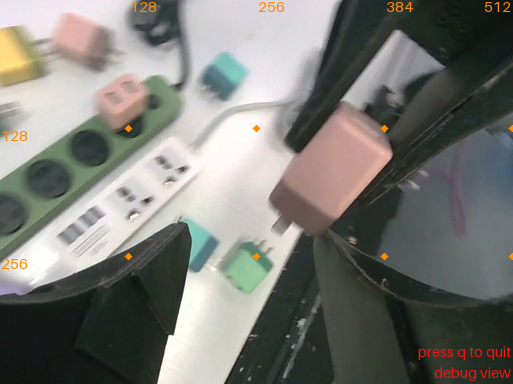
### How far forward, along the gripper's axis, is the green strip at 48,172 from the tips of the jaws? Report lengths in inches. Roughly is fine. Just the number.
4

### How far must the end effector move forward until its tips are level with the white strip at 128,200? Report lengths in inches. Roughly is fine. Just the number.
4

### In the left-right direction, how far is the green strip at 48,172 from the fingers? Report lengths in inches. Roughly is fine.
7 left

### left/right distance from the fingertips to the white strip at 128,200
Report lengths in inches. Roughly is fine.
5 left

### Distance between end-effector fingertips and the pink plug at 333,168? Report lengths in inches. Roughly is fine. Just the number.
2

